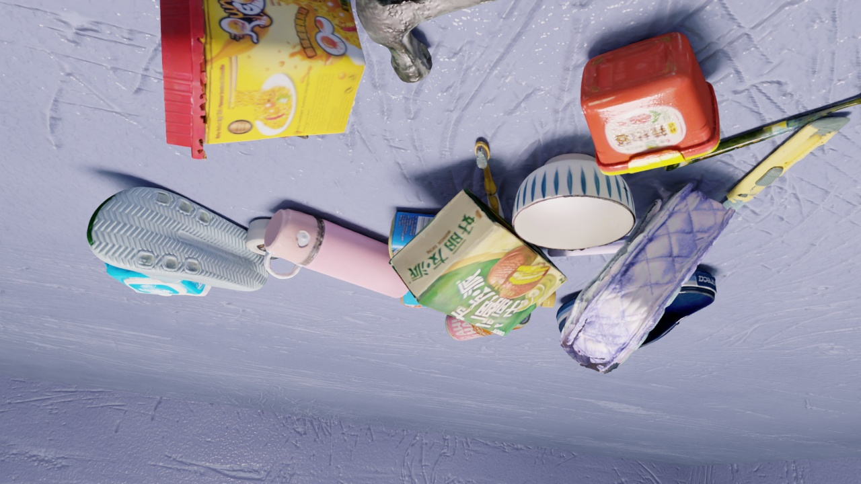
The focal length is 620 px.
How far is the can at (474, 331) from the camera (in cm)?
100.2
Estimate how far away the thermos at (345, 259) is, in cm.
79.6
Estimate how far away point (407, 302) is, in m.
0.847
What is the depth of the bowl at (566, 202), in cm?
60.9
